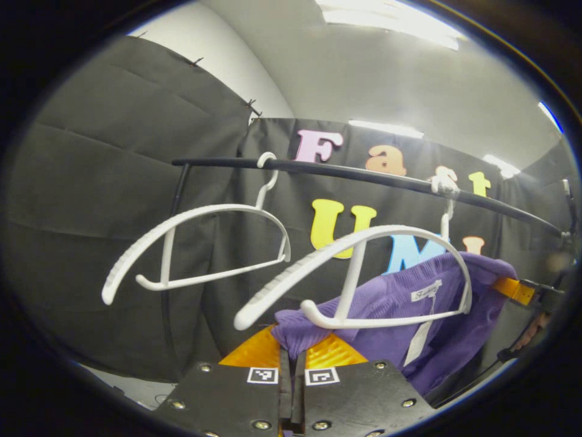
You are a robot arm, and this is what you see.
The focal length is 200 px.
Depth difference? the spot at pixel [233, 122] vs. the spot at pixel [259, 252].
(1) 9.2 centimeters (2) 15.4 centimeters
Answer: 2
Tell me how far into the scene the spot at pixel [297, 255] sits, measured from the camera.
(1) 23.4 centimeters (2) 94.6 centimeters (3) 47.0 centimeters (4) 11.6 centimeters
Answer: 2
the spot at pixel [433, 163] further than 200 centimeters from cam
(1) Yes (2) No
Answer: 2
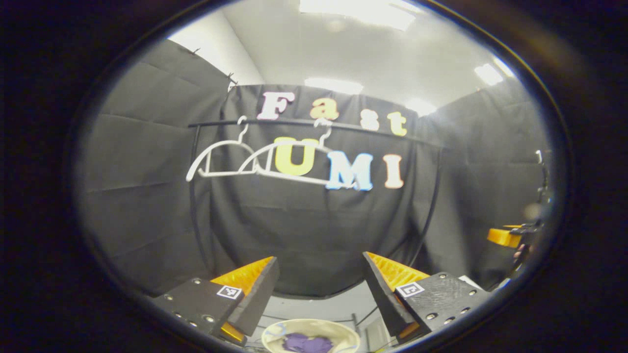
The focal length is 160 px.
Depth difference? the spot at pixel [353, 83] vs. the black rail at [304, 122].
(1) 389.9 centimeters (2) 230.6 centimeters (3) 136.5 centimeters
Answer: 2
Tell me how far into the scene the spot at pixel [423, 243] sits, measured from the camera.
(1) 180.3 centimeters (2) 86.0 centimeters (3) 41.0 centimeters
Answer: 2
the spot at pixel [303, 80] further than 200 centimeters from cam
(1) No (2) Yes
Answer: 2
